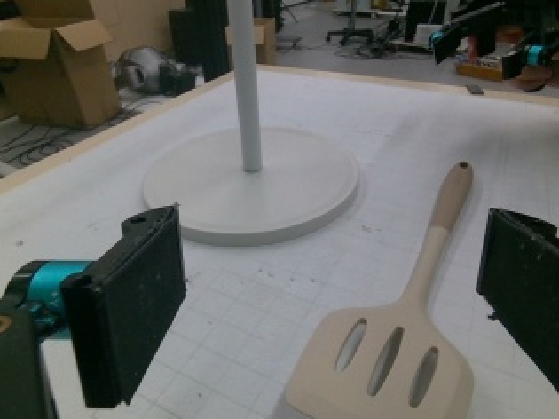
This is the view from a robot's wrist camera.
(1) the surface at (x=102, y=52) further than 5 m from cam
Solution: No.
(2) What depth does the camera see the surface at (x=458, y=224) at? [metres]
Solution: 0.31 m.
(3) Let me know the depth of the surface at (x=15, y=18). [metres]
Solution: 2.07 m.
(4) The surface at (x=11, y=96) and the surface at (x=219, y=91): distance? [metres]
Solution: 2.10 m.
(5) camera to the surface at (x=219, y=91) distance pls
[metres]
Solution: 0.62 m.
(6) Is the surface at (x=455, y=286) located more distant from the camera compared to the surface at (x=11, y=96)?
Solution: No.
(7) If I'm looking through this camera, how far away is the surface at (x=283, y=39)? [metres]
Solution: 3.72 m.
